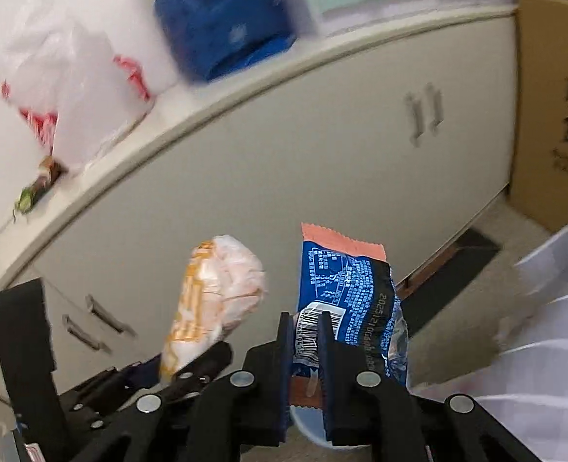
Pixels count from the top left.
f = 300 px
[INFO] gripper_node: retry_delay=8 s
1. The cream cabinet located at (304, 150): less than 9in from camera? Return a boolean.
False
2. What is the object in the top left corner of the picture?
It is a whitish, see-through plastic bag with red markings.
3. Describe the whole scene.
A black gripper reaches in from the bottom of the view, with a crumpled blue, black and orange wrapper at its jaws and an orange and white wrapper to the left. Behind them are pale cabinets with metal handles, and bags sit on the counter above. There is a brown box at the upper right and a white sheet-like material along the right edge.
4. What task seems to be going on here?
Handling a crumpled wrapper
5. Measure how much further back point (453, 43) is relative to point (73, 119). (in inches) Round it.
3
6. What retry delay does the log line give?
The retry delay is 8 s.
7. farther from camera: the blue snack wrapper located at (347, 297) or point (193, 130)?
point (193, 130)
